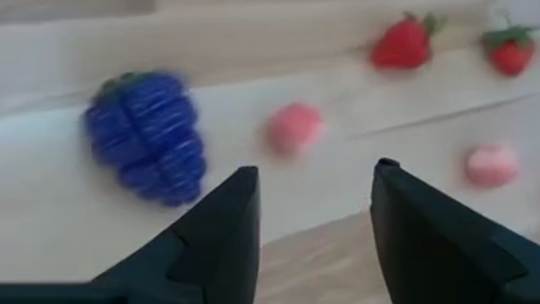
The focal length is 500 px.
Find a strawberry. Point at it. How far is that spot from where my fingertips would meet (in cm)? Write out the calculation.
Where the fingertips would meet: at (312, 186), depth ≈ 11.0 cm
Strawberry: at (403, 49), depth ≈ 30.9 cm
Ahead = object depth - fingertip depth = 30.9 - 11.0 = 19.9 cm
Right of the fingertips ≈ 7.5 cm
Down from the fingertips ≈ -5.0 cm
Total distance = √(ahead² + right² + down²) = √(19.9² + 7.5² + (-5.0)²) = 21.8 cm
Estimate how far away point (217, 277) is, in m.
0.06
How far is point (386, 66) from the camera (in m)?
0.32
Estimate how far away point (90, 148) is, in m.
0.23
